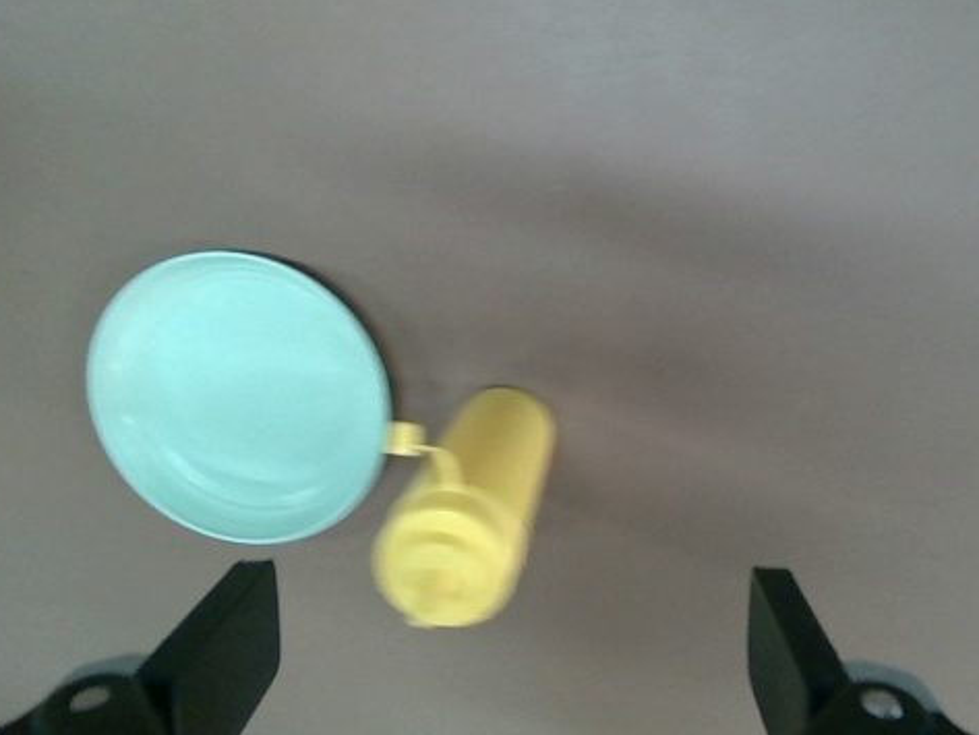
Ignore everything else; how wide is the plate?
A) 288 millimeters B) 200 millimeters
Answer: B
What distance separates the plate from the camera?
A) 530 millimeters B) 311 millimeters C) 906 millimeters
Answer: A
